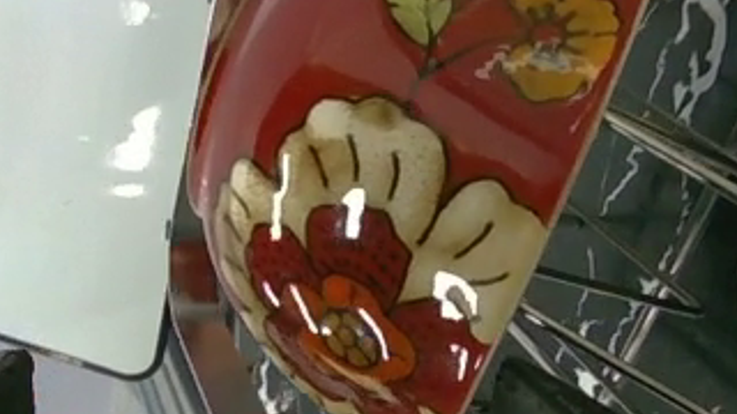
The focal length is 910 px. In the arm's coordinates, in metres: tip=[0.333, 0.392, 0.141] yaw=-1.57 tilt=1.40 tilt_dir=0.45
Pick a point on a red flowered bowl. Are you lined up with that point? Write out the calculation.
Red flowered bowl: at (408, 83)
Spot straight below the gripper: (322, 375)
Error right in the picture ≈ 0.035 m
Error up in the picture ≈ 0.039 m
Picture right, in the arm's axes = (cos(yaw), sin(yaw)) = (cos(-1.57), sin(-1.57)) = (0.001, -1.000)
Picture up, in the arm's axes = (-sin(yaw), cos(yaw)) = (1.000, 0.001)
Move = error right * picture right + error up * picture up = 0.035 * (0.001, -1.000) + 0.039 * (1.000, 0.001) = (0.039, -0.035) m
Target = tip + move = (0.333, 0.392) + (0.039, -0.035) = (0.372, 0.357) m
Distance to move = sqrt(0.039^2 + (-0.035)^2) = 0.052 m
Lined up (within 0.02 m)? 0.052 >= 0.02, so no
